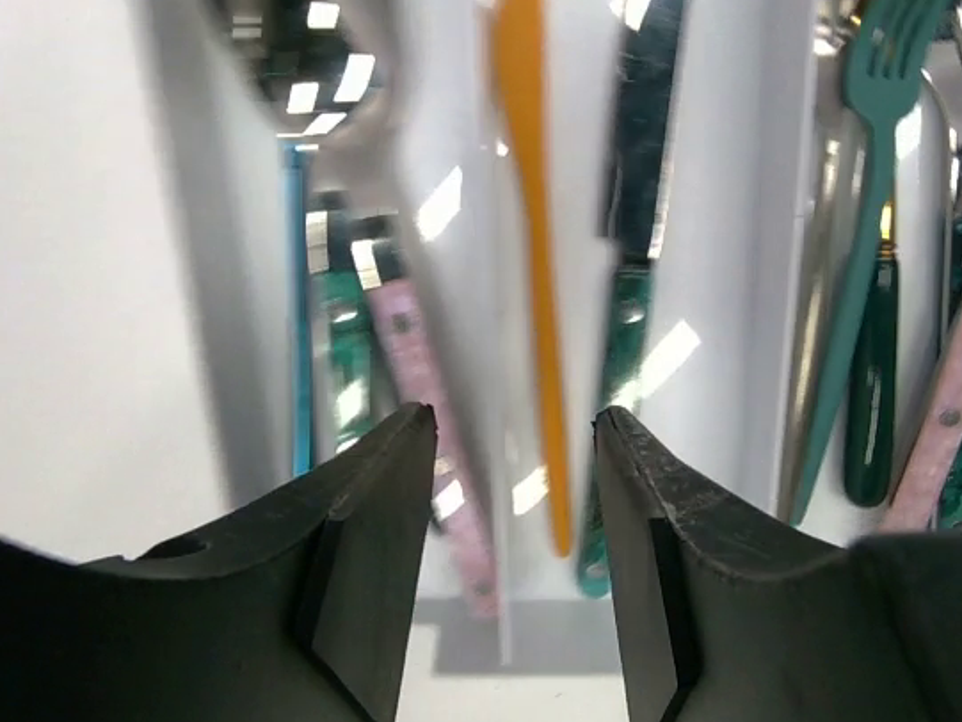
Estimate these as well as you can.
Query: In the camera's image, would moving the pink-handled spoon at column 301, row 20 straight to the left head it toward the teal-handled knife at column 649, row 127?
Result: no
Query: Reading the image from left to right, which do you come to first, the pink-handled spoon at column 301, row 20 or the teal-handled knife at column 649, row 127?
Result: the pink-handled spoon
Query: To switch this shot from landscape to portrait, suppose you rotate it a quarter turn to the left, counterclockwise. Would the orange knife at column 532, row 160 then sit above or below the teal fork at column 891, row 109?
Result: below
Query: If the orange knife at column 532, row 160 and the teal fork at column 891, row 109 traded places, would the orange knife at column 532, row 160 then be on the right or left of the teal fork at column 891, row 109 in the photo?
Result: right
